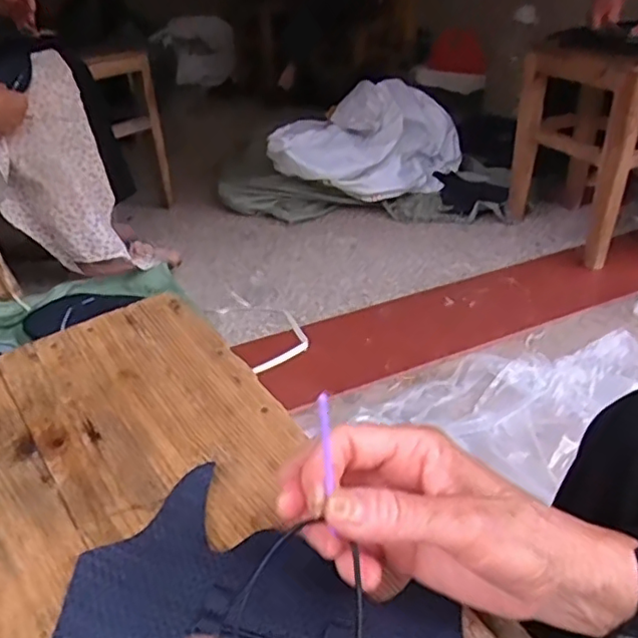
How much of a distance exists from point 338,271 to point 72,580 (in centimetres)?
105.8

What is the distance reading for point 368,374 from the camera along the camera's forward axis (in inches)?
40.75

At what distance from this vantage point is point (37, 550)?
337mm

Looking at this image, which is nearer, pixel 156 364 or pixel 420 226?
pixel 156 364

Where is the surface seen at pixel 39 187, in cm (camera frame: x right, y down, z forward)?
(-49.0, -23.1, 107.8)

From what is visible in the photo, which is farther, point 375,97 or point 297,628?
point 375,97

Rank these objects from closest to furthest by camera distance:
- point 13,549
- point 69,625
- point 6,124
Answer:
point 69,625
point 13,549
point 6,124

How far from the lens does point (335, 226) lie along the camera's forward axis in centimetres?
152.1

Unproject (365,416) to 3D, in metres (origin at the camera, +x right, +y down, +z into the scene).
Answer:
(0.070, 0.146, 0.922)

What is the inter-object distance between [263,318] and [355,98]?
0.74m

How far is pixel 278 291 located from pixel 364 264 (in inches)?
8.18

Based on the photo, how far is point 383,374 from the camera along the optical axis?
104.1cm

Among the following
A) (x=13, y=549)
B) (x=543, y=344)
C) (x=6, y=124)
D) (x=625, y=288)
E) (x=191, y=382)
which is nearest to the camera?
(x=13, y=549)

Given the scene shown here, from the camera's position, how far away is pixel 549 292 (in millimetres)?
1283

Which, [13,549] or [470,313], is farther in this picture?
[470,313]

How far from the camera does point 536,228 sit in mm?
1514

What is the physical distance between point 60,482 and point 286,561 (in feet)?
0.49

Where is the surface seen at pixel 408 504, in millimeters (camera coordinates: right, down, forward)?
(38, 78, 261)

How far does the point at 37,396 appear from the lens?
0.42 metres

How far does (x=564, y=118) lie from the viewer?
4.681 ft

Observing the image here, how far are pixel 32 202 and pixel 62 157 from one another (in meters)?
0.10

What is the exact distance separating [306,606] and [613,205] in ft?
4.08

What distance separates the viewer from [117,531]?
0.35 meters
